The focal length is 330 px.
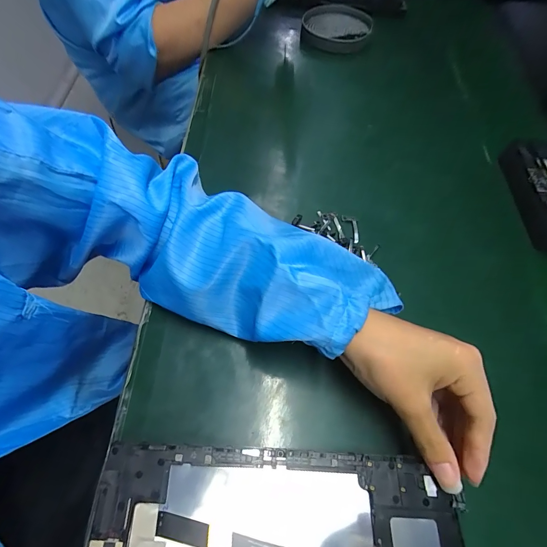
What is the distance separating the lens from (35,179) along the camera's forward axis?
218mm

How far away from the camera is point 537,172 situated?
16.88 inches

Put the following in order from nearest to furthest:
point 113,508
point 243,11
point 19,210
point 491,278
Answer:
point 113,508 → point 19,210 → point 491,278 → point 243,11

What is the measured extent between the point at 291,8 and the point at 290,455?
0.710 meters

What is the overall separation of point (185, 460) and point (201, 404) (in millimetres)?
52

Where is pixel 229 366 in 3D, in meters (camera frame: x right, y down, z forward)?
(-0.041, 0.084, 0.282)

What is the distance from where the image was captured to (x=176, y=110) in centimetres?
76.0

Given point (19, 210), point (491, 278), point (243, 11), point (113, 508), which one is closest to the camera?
point (113, 508)

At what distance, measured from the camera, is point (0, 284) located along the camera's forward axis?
197mm

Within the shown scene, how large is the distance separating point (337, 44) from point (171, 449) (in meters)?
0.625

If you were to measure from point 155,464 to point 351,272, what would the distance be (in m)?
0.211

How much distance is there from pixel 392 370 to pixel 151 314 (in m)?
0.214

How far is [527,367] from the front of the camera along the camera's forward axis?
33.4 centimetres

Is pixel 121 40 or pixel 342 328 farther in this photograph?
pixel 121 40

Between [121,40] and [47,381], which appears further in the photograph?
[121,40]

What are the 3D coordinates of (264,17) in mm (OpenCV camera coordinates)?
(-22, -463, 638)

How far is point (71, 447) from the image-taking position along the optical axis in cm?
31.1

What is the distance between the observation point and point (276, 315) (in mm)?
251

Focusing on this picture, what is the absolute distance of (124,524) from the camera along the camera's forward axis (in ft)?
0.630

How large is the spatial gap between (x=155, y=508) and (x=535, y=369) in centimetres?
36.9

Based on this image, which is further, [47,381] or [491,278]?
[491,278]

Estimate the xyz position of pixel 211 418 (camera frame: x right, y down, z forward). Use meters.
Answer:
(-0.053, 0.122, 0.259)

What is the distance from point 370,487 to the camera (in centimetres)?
22.4
